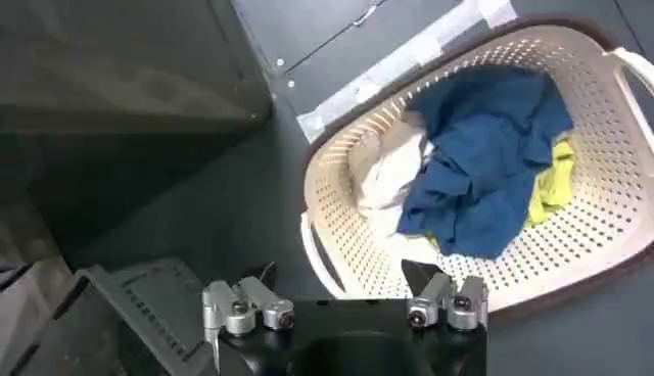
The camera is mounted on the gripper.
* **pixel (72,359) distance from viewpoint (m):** 0.644
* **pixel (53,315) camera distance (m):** 0.536
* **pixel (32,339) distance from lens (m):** 0.556
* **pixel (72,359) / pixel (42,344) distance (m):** 0.091
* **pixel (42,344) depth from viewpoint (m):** 0.575
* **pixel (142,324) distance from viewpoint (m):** 0.492
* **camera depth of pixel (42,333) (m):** 0.554
